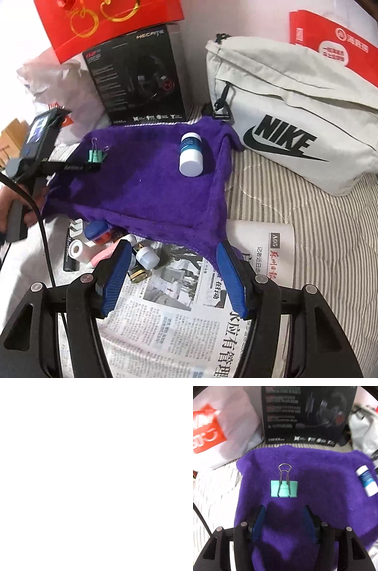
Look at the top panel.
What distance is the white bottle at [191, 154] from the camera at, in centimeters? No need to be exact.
26 centimeters.
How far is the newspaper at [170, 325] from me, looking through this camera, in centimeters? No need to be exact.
17 centimeters.
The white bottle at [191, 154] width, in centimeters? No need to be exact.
3 centimeters.
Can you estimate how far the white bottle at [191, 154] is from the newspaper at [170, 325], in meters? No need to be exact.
0.23 meters.
